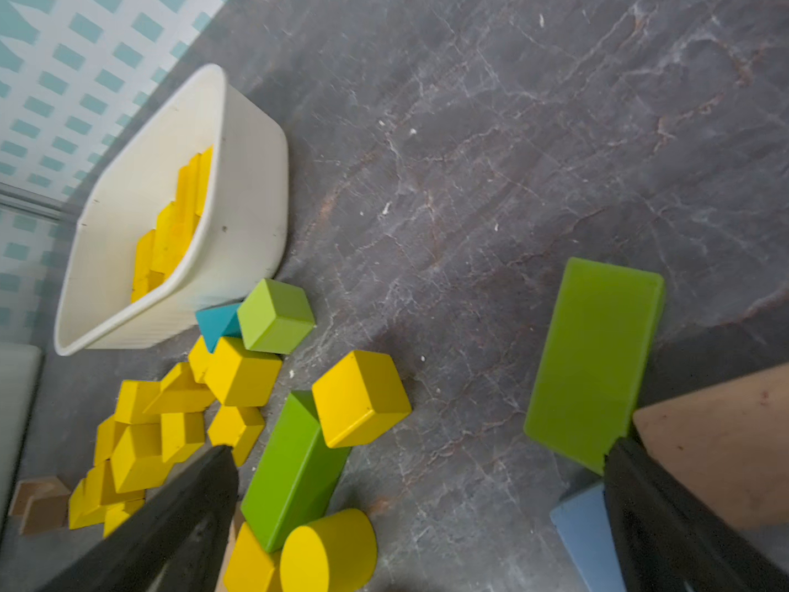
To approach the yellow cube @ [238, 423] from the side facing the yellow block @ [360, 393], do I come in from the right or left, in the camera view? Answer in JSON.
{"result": "right"}
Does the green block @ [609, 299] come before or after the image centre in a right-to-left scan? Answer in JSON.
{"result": "before"}
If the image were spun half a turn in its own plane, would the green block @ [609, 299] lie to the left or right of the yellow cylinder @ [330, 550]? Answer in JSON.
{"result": "left"}
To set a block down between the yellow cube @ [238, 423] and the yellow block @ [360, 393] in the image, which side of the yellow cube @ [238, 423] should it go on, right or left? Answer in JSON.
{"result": "right"}
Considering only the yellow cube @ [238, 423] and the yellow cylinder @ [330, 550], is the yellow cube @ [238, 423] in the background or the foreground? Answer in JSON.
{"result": "the background"}
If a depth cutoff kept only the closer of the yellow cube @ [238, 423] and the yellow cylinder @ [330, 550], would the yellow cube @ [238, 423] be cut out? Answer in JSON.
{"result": "yes"}
